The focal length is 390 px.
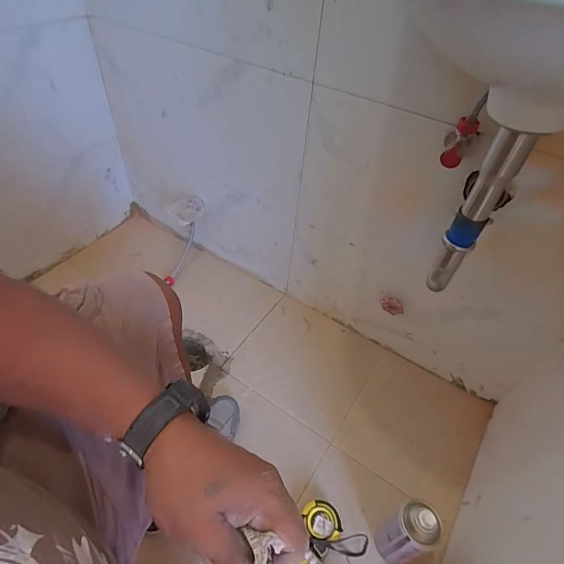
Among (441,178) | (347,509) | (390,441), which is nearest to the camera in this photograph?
(441,178)

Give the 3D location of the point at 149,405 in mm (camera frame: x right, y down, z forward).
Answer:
(-98, 91, 283)

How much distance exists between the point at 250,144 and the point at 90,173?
52.4 centimetres

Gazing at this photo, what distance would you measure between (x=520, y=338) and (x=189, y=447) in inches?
27.71

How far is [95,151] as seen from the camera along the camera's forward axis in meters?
1.03

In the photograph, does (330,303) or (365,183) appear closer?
(365,183)

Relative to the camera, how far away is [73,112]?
37.74 inches

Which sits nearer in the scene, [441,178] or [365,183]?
[441,178]

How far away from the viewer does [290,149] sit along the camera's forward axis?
2.577ft

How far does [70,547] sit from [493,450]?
0.83 meters

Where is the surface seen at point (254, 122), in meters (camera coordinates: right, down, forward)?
(-0.059, -0.335, 0.796)

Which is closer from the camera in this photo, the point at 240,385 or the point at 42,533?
the point at 42,533

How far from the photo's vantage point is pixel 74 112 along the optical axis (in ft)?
3.14

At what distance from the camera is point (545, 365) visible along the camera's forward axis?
2.435 ft

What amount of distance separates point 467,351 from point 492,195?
1.593 feet

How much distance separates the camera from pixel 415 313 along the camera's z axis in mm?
856

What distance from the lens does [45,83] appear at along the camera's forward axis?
916 mm

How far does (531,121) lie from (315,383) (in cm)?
67.5

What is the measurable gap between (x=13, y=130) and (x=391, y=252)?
40.19 inches

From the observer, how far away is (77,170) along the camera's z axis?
1.06 meters

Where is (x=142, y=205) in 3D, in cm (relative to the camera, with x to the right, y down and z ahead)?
(-43.3, -23.9, 116.9)

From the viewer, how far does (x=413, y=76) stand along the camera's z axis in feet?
1.89

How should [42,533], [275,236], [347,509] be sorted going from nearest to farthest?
1. [42,533]
2. [347,509]
3. [275,236]
